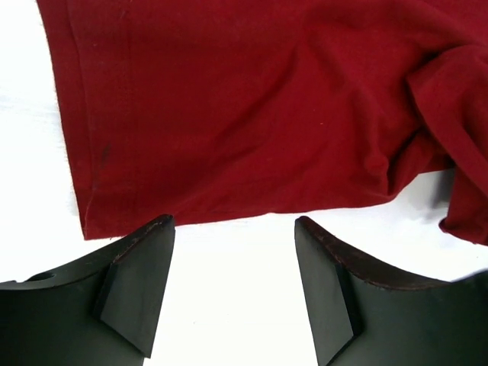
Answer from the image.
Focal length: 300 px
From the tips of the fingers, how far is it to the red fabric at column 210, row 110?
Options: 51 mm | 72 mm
72 mm
